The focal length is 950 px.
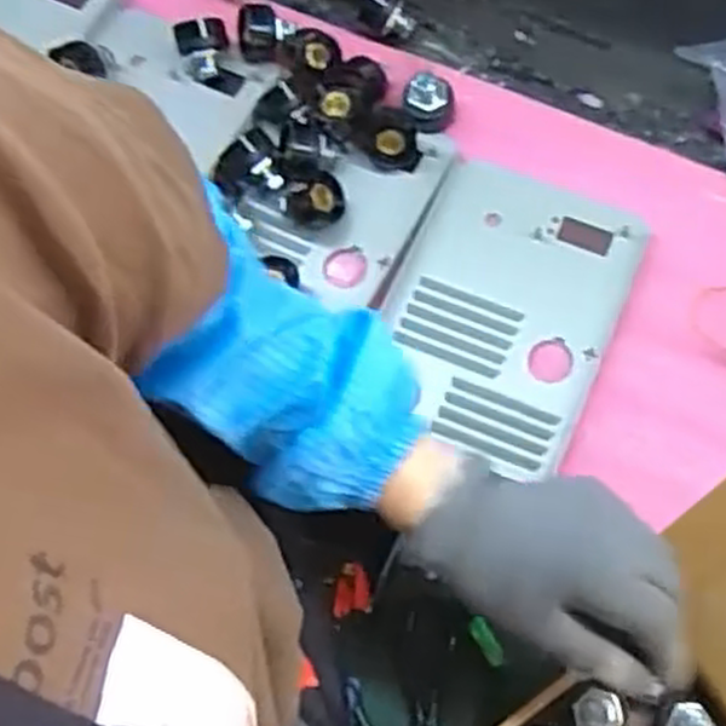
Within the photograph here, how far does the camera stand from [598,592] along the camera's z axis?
434 millimetres

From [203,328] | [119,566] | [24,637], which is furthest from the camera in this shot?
[203,328]

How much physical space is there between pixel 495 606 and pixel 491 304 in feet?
0.86

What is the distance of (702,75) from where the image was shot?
0.69m

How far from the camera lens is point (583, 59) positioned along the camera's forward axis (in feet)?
2.37

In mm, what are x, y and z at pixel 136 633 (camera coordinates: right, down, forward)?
(-61, 76, 283)

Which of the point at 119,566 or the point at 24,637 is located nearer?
the point at 24,637

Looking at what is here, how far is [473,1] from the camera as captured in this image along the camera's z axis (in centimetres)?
75.4

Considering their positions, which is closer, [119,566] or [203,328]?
[119,566]

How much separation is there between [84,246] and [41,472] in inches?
2.80

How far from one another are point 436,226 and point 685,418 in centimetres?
22.4

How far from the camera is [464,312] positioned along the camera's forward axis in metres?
0.66

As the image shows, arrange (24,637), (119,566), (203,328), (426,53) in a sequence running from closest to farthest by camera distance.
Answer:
1. (24,637)
2. (119,566)
3. (203,328)
4. (426,53)

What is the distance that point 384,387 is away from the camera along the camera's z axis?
459 mm

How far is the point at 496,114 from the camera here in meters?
0.71

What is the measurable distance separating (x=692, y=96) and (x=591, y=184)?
0.11 meters

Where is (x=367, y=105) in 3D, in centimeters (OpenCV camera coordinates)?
(0.6, -18.6, 70.3)

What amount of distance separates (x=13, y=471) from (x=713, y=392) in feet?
1.55

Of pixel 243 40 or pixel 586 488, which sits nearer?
pixel 586 488

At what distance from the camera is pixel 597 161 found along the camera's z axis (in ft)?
2.25

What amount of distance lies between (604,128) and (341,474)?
382 mm

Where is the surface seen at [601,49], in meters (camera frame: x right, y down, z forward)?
(0.186, -0.244, 0.721)

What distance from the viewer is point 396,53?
0.75 m
